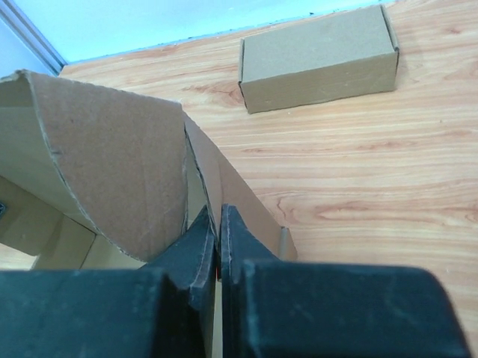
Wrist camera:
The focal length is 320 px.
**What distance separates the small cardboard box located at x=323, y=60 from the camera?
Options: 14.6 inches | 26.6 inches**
14.6 inches

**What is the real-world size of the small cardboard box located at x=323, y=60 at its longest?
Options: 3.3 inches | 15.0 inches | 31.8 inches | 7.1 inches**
7.1 inches

